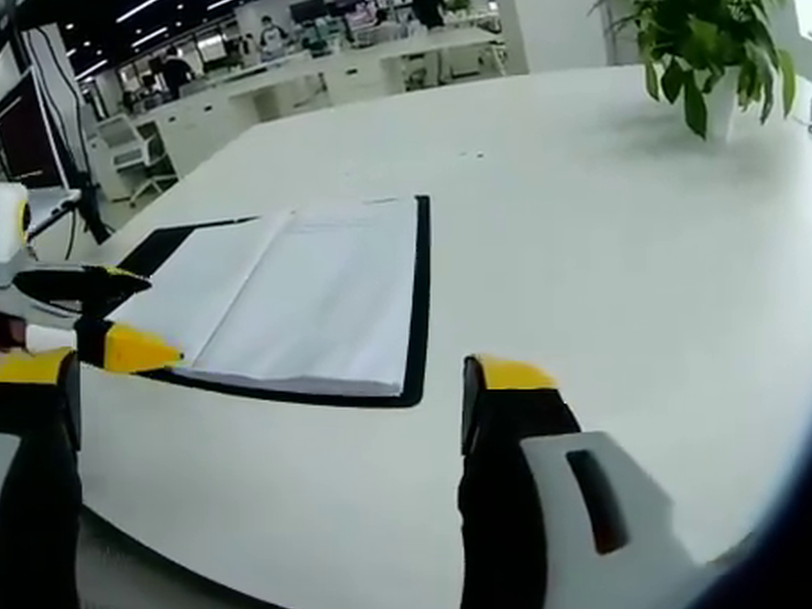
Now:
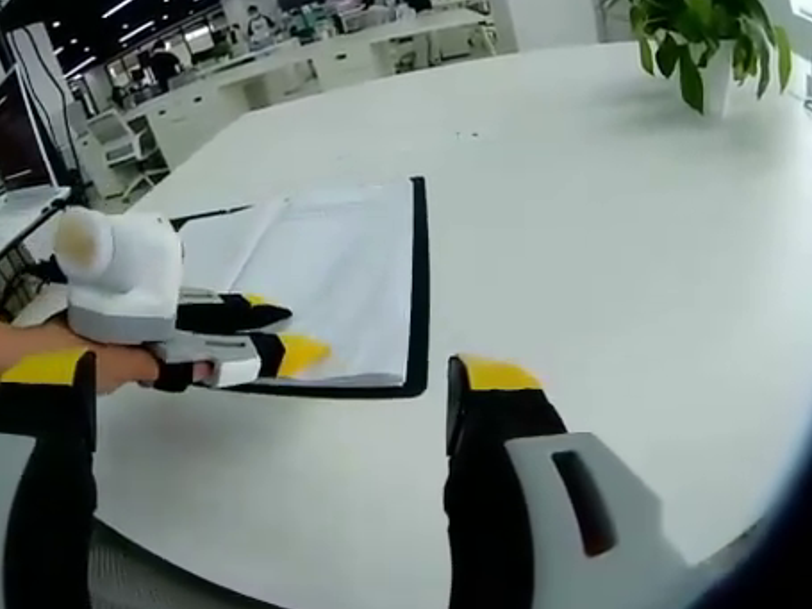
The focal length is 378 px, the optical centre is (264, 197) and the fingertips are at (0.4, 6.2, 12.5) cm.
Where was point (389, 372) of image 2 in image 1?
[386, 382]
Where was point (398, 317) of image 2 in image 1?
[398, 328]
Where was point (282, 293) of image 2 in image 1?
[286, 302]
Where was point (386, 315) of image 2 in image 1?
[386, 326]
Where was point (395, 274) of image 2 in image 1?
[396, 287]
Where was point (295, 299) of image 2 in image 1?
[298, 308]
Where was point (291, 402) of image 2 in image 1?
[291, 408]
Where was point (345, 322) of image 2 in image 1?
[346, 332]
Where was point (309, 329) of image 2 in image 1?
[310, 337]
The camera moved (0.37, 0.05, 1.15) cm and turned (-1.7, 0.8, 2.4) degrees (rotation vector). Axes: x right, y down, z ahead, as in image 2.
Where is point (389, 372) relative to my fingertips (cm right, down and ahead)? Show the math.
In image 1: (386, 382)
Lens distortion: too large to triangulate
Estimated depth ≈ 23.0 cm
Right of the camera ≈ 8.5 cm
Down from the camera ≈ 12.0 cm
Offset = (right, down, depth) - fingertips = (8.5, 12.0, 23.0) - (0.4, 6.2, 12.5) = (8.1, 5.8, 10.5) cm
Between the fingers? no
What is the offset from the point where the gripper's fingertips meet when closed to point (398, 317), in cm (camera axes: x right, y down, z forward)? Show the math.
In image 1: (398, 328)
Lens distortion: too large to triangulate
Estimated depth ≈ 27.2 cm
Right of the camera ≈ 10.5 cm
Down from the camera ≈ 9.3 cm
Offset = (right, down, depth) - fingertips = (10.5, 9.3, 27.2) - (0.4, 6.2, 12.5) = (10.1, 3.1, 14.7) cm
Between the fingers? no
